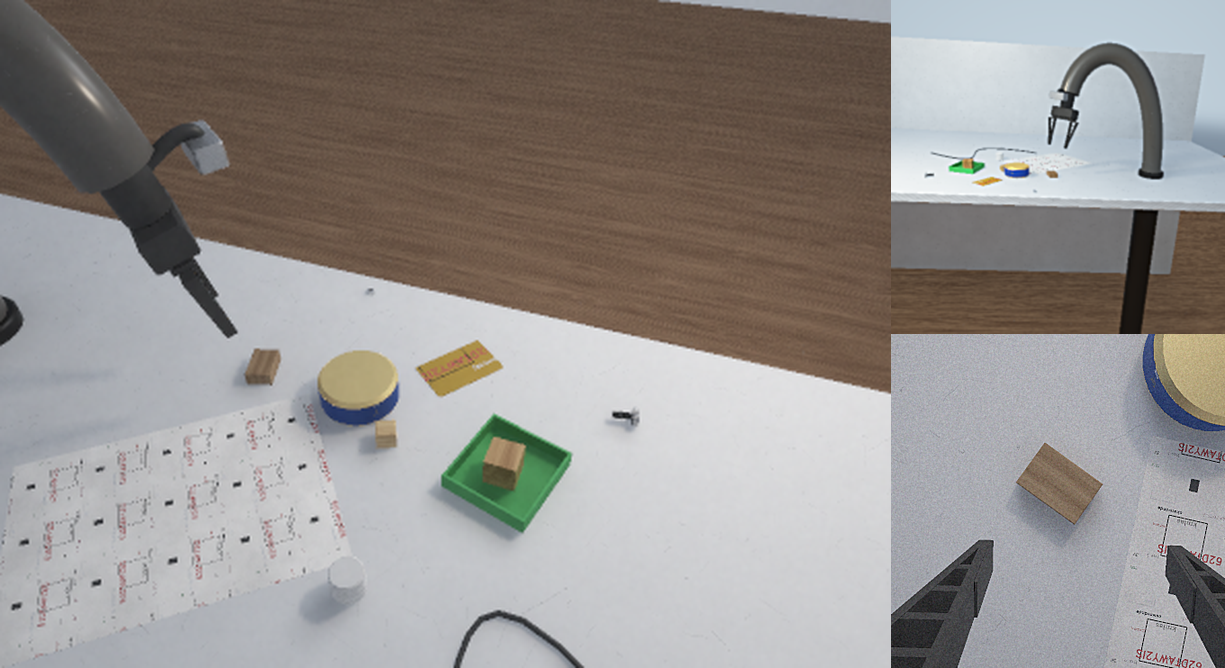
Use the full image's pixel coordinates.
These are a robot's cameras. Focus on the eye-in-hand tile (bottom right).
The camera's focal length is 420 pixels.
what move, relative to the hand itself, reaches the can @ [1222, 355]
1) right: 8.2 cm, down: 7.6 cm, forward: 9.0 cm
2) right: 8.2 cm, up: 7.6 cm, forward: 9.0 cm
3) left: 8.2 cm, down: 7.6 cm, forward: 9.0 cm
4) left: 8.2 cm, up: 7.6 cm, forward: 9.0 cm
2)
fingers -> the block @ [1059, 483]: lateral, vertical, depth, in cm?
left: 0.7 cm, up: 0.5 cm, forward: 8.8 cm
